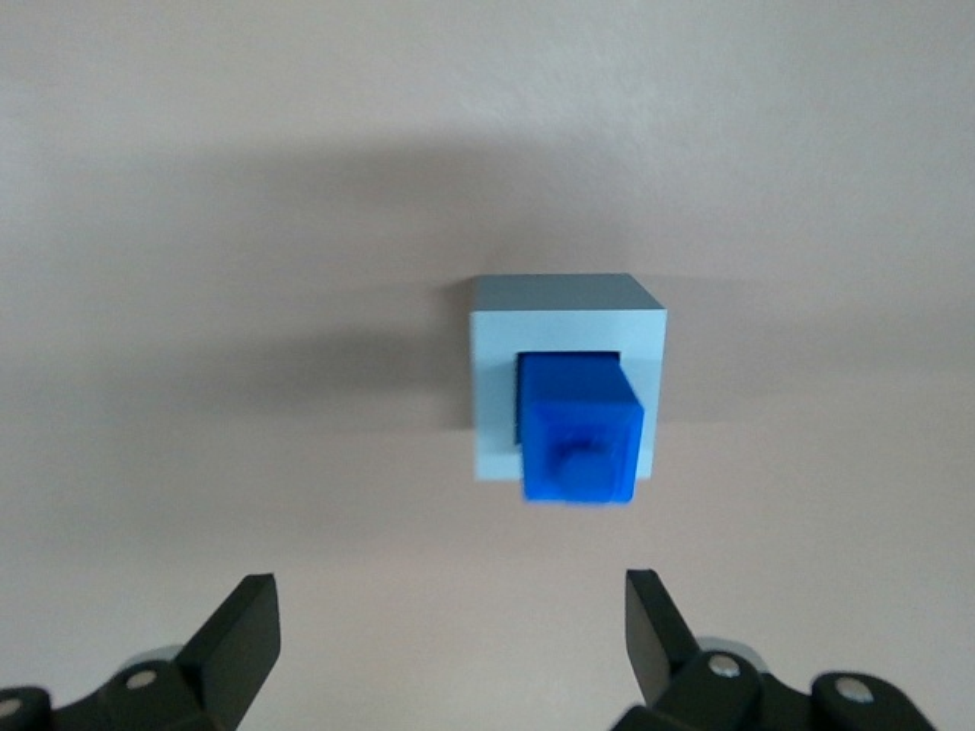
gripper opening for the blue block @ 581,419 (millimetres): 49
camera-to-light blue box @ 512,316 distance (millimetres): 275
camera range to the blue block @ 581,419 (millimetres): 229
